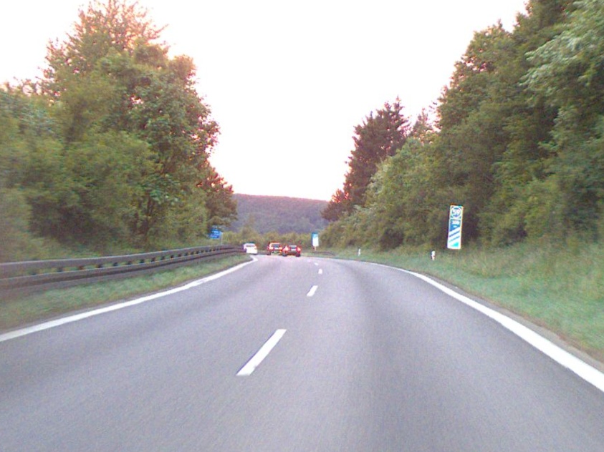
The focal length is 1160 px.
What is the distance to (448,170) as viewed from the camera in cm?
7670

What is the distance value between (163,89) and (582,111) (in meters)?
21.9

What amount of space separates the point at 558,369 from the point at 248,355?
13.5 ft

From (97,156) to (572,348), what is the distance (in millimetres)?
30646

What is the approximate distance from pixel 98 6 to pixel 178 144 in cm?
2495

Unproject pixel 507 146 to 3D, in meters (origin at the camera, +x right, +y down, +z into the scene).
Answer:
(10.62, -3.95, 59.12)

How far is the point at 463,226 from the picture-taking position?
6117 cm

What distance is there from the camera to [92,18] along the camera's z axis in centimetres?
7690

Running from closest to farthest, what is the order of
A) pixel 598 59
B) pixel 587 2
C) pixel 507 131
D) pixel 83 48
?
1. pixel 598 59
2. pixel 587 2
3. pixel 507 131
4. pixel 83 48

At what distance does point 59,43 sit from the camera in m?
75.2

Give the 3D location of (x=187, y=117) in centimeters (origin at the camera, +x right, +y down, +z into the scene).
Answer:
(-545, -497, 5651)

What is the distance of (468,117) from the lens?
66.7 meters

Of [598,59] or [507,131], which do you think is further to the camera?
[507,131]

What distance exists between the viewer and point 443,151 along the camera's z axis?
247ft

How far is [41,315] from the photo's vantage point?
21.7 meters

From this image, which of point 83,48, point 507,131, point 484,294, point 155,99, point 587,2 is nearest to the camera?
point 484,294

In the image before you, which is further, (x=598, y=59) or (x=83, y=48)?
(x=83, y=48)

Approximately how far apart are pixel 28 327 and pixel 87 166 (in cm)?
2100

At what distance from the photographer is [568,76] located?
38142mm

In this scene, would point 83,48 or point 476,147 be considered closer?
point 476,147

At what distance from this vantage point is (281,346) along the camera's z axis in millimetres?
16308

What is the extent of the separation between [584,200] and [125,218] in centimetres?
2147

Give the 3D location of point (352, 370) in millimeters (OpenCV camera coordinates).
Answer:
(586, 1603, 13424)
